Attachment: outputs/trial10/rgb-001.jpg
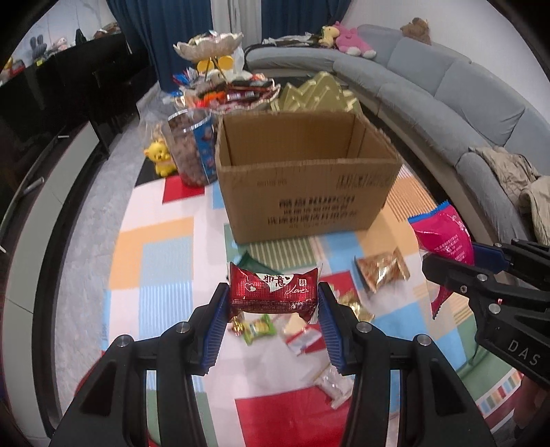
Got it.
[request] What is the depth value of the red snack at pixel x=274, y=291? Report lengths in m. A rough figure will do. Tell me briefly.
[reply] The camera is 0.11 metres from the red snack at pixel x=274, y=291.
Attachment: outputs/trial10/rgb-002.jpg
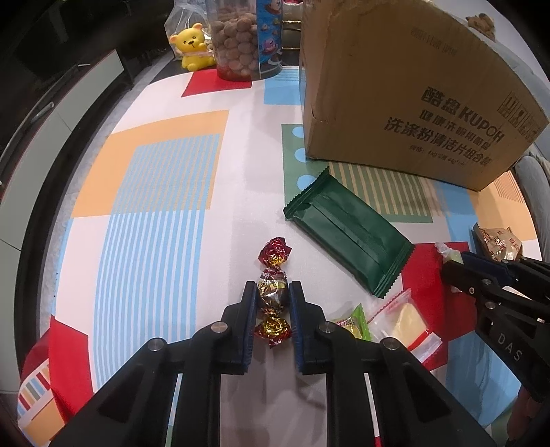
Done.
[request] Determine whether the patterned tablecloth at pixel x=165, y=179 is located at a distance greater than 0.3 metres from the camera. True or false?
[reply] False
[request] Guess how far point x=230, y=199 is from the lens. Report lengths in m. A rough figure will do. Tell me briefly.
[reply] Its depth is about 0.16 metres.
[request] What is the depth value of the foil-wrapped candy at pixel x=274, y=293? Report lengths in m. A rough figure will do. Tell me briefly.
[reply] It's 0.11 metres away.
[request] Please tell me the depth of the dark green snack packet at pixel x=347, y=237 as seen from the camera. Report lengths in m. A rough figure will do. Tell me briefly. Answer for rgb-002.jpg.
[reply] About 0.14 metres from the camera.
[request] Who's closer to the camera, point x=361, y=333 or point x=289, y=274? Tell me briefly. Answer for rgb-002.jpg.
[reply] Closer: point x=361, y=333
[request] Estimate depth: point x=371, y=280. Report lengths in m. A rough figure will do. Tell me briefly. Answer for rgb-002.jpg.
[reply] I'd estimate 0.13 metres.
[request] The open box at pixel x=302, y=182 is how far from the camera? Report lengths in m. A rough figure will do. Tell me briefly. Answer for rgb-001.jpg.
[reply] Maybe 0.23 metres.
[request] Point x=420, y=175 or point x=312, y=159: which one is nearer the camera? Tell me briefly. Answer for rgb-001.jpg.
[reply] I'd say point x=312, y=159.
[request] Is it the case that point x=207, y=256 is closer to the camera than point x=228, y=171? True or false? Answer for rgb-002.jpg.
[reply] True
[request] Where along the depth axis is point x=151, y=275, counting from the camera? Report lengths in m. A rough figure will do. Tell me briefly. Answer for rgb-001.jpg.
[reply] Depth: 0.31 metres.
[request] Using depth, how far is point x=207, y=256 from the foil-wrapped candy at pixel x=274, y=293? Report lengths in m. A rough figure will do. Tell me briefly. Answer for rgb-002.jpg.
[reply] Looks like 0.06 metres.
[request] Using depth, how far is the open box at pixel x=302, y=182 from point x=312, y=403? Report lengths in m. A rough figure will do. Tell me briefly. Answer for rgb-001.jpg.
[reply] I get 0.28 metres.
